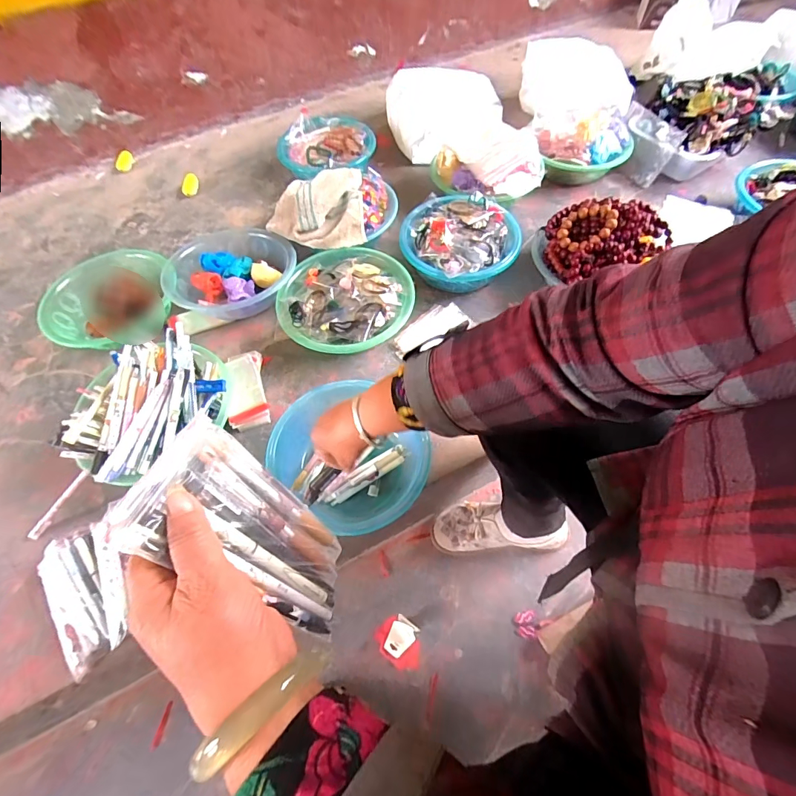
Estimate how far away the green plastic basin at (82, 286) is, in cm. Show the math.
Opposite edges: (37, 306), (169, 306)
Real span ~ 25.2 cm
Apparent span = 169 - 37 = 132 px
Focal length ~ 410 px
Distance from the camera = focal length * real span / apparent span = 410 * 25.2 / 132 = 78.3 cm
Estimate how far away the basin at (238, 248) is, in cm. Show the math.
Opposite edges: (161, 271), (293, 271)
Real span ~ 25.6 cm
Apparent span = 293 - 161 = 132 px
Distance from the camera = focal length * real span / apparent span = 410 * 25.6 / 132 = 79.5 cm
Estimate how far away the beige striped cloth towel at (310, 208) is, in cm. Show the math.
Opposite edges: (266, 224), (364, 223)
Real span ~ 19.3 cm
Apparent span = sqrt((364 - 266)**2 + (224 - 223)**2) = 98 px
Distance from the camera = focal length * real span / apparent span = 410 * 19.3 / 98 = 80.7 cm
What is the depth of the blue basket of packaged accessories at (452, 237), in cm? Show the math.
Opposite edges: (398, 242), (522, 242)
Real span ~ 23.9 cm
Apparent span = 522 - 398 = 124 px
Distance from the camera = focal length * real span / apparent span = 410 * 23.9 / 124 = 79.0 cm
